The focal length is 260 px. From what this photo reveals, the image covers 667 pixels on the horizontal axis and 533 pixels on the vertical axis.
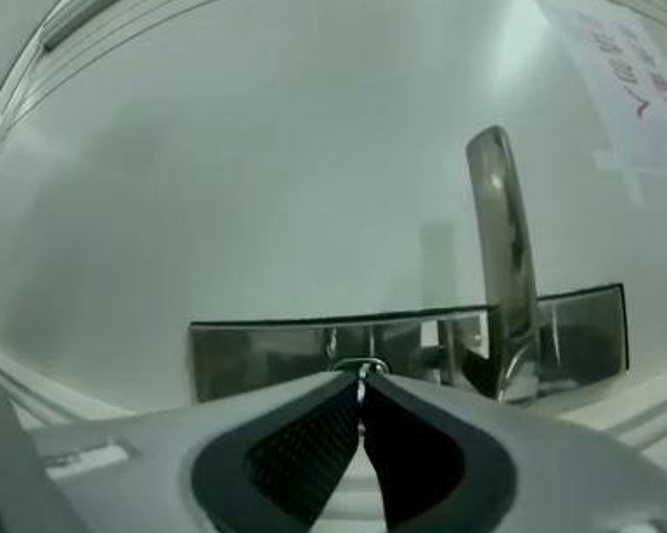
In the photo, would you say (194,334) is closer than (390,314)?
No

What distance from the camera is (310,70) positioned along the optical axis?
0.205 metres

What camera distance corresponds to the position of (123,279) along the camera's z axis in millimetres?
219

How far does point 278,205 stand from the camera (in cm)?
19.5

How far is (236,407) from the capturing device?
7.2 cm

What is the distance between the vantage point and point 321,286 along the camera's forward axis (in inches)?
7.19

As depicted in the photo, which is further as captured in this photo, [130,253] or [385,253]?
[130,253]

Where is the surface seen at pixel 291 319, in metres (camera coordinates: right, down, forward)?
(-0.029, 0.037, 0.183)

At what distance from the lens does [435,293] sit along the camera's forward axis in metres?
0.166

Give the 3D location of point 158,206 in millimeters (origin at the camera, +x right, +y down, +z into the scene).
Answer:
(-165, -52, 220)

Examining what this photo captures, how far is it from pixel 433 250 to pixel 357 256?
53 mm

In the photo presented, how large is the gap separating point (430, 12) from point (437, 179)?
0.206 metres

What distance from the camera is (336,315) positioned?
7.02 inches

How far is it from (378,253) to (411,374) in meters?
0.083

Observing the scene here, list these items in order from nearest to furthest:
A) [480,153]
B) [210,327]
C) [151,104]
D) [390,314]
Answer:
[480,153] → [390,314] → [210,327] → [151,104]

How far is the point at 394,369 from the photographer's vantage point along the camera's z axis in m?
0.158

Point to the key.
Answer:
[364, 367]

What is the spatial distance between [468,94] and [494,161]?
0.421ft
